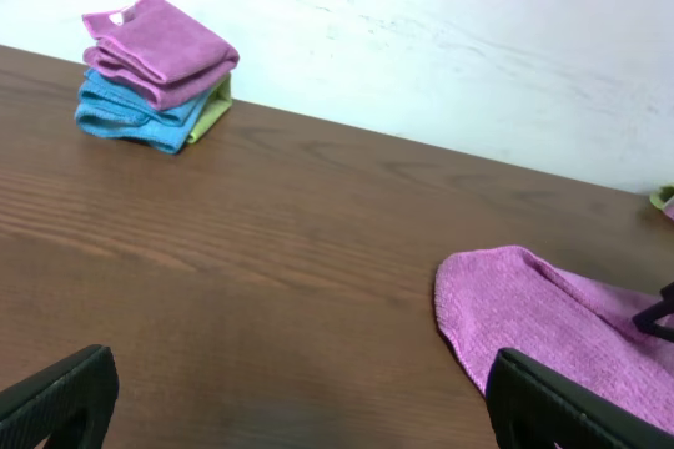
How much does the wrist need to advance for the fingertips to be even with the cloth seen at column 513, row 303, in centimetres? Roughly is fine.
about 23 centimetres
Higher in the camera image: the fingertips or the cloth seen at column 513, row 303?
the cloth seen at column 513, row 303
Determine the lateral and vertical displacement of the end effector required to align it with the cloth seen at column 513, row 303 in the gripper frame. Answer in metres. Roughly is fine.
0.20 metres to the right, 0.16 metres down
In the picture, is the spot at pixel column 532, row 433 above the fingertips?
no
